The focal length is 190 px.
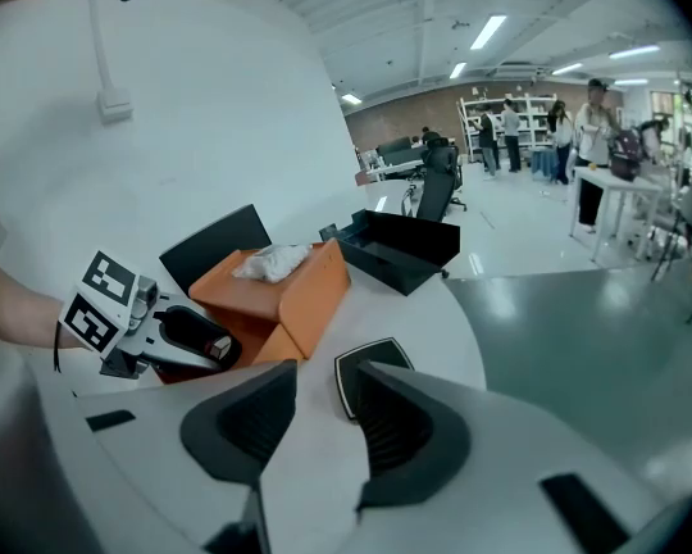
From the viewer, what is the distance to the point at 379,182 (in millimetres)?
916

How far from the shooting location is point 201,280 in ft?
0.976

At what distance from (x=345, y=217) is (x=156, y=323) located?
543 mm

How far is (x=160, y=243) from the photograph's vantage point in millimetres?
372

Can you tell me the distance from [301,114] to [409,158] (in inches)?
110.06

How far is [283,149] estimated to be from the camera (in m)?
0.833

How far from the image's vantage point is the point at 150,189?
0.332 m

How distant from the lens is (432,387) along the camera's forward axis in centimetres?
7.6

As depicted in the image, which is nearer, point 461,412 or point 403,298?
point 461,412

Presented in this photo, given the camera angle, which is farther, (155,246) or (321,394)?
(155,246)

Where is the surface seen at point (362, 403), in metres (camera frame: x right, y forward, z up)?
(0.010, 0.101, -0.072)

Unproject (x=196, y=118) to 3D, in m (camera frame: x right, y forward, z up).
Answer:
(-0.483, 0.416, 0.529)

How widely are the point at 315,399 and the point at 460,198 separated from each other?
3760 millimetres

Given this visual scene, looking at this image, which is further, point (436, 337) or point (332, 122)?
point (332, 122)

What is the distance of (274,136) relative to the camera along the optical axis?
0.767 meters

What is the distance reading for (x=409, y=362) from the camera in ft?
0.533

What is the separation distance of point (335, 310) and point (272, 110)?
105.7cm

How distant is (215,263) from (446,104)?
5701mm

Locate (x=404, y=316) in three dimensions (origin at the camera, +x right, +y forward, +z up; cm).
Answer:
(7.0, 22.7, -4.6)

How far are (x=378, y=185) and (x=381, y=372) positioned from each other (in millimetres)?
920

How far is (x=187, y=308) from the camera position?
0.212m

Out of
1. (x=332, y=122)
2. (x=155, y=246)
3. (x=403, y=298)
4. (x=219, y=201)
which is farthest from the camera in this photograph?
(x=332, y=122)

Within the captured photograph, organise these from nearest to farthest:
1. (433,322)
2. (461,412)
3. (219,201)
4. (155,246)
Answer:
1. (461,412)
2. (433,322)
3. (155,246)
4. (219,201)
